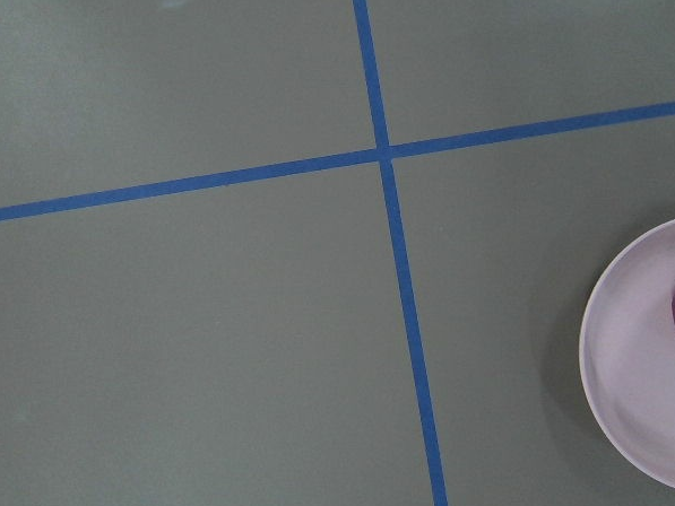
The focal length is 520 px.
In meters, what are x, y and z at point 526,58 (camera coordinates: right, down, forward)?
(0.146, -0.151, 0.407)

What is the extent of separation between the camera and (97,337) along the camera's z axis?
40.0cm

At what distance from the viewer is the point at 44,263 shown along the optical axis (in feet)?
1.32

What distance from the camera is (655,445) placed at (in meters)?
0.38

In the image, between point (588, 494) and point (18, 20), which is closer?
point (588, 494)

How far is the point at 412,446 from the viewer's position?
1.287 ft

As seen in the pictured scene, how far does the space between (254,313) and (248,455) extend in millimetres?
108

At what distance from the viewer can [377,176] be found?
15.88 inches

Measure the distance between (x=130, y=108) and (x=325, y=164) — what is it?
157 millimetres

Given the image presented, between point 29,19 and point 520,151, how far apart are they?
0.40m

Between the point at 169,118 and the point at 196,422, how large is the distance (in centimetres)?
23.5

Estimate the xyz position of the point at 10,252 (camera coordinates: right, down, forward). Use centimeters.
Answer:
(-25.2, 0.0, 40.5)

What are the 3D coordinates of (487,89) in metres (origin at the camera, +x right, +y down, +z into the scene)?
(0.116, -0.126, 0.406)

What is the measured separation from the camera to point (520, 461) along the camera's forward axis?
15.39 inches

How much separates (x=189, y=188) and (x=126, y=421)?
185 mm

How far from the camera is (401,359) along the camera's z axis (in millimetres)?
396

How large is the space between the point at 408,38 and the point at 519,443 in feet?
1.05

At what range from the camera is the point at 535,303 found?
1.301 feet

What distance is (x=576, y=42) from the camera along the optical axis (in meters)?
0.41

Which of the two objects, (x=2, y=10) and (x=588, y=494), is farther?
(x=2, y=10)
